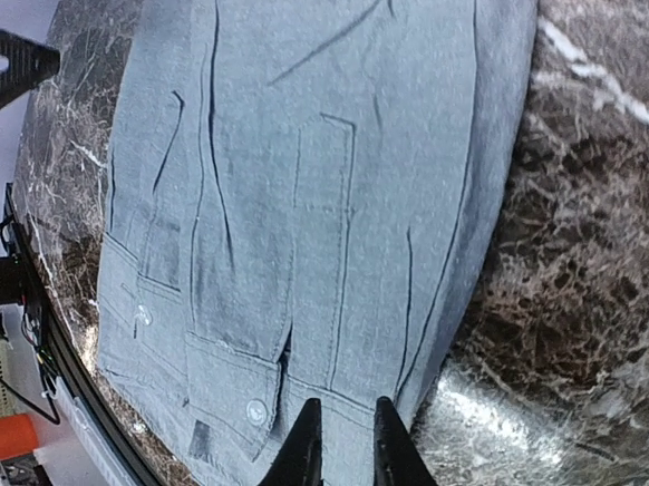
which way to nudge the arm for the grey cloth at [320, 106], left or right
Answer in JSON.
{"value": "left"}
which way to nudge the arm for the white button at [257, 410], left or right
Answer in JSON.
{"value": "left"}
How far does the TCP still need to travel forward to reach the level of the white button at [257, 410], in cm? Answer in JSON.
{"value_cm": 3.9}
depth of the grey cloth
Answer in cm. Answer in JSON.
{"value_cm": 14.3}
